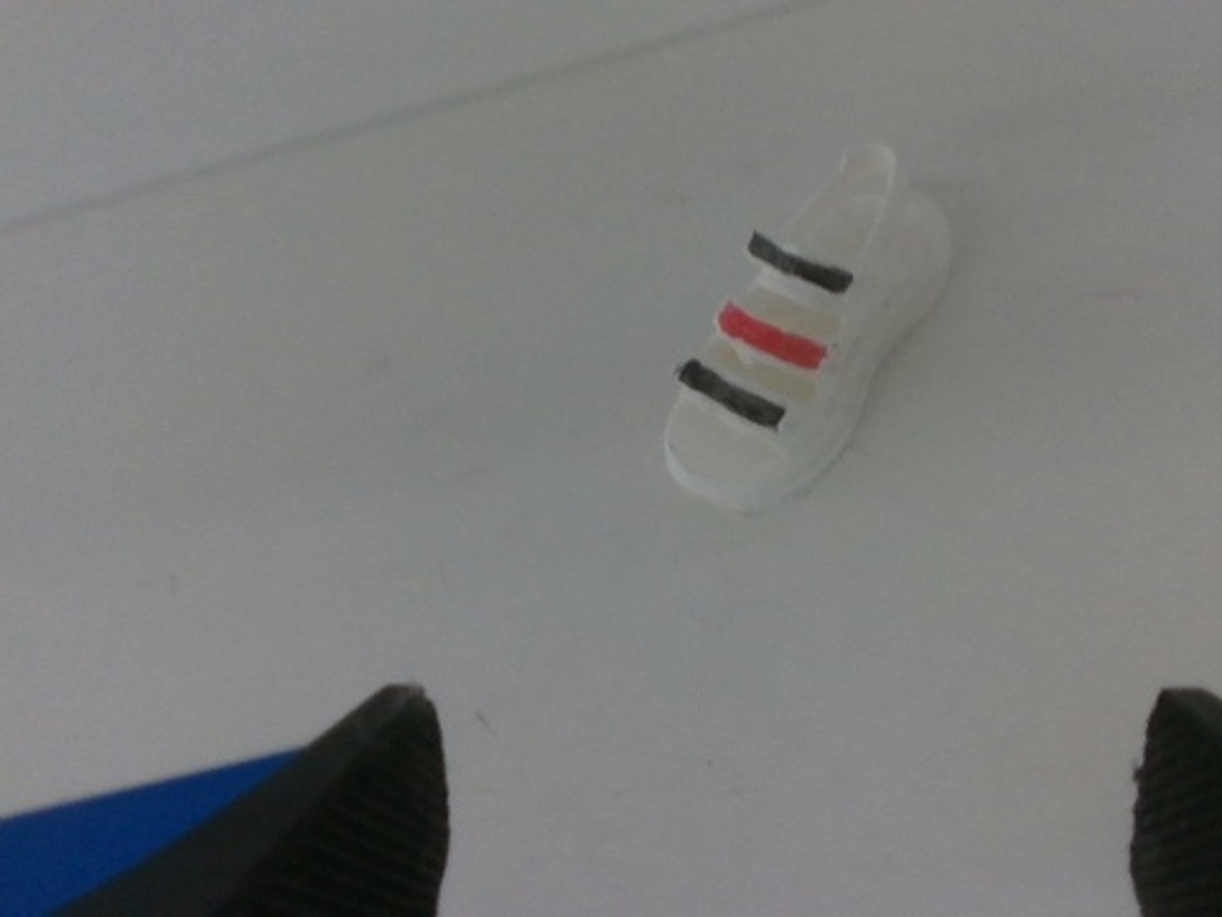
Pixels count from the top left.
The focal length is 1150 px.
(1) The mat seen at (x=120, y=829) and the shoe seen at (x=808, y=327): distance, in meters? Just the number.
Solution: 0.265
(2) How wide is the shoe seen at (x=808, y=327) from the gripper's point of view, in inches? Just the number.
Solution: 2.1
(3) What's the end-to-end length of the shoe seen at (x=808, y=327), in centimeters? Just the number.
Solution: 12.6
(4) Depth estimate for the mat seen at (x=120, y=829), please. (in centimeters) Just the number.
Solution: 36.1
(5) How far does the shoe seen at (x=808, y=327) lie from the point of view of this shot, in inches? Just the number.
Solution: 13.7
